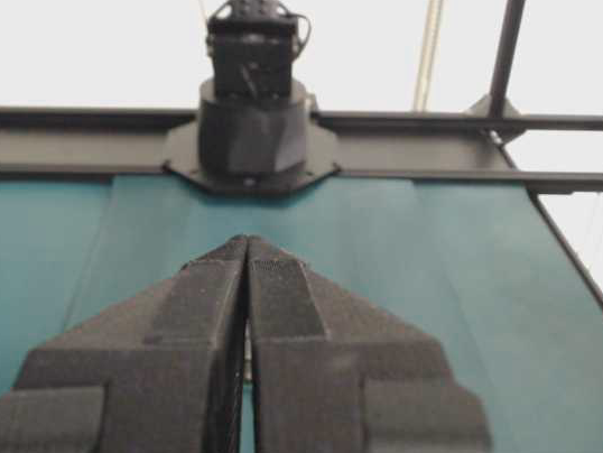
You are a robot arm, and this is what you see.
how about point <27, 114>, is it farther than 40 centimeters from the camera
(Y/N) Answer: Y
How much farther from the viewer is point <67, 28> than point <212, 127>? Report lengths in centimetres. Round it. Answer: 30 centimeters
42 centimeters: is point <584, 175> farther than that from the camera? (Y/N) Answer: Y
Is point <451, 277> nearer than 98 centimeters to the camera or not? (Y/N) Answer: Y
Tell me the distance between point <451, 277> and point <67, 28>. Report lengths in centimetres. Round it. Answer: 68 centimeters
How far does the camera sit from point <95, 294>? Report lengths in centimetres. Round it. Answer: 55 centimeters
How far from the camera would you say point <438, 312> is? Report lengths in centimetres. Round it. Answer: 56 centimeters
